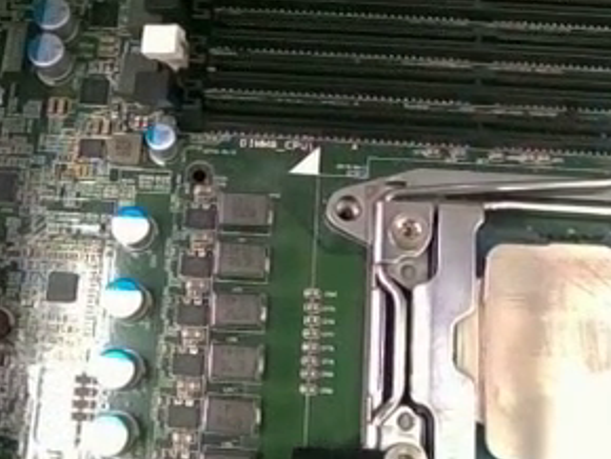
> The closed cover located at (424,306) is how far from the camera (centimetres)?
17.1
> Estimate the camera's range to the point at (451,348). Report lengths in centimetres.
16.8
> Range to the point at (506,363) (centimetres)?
16.7
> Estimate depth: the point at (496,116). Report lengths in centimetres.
18.3
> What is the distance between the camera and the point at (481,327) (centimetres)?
16.9
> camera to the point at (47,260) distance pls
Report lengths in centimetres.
17.6
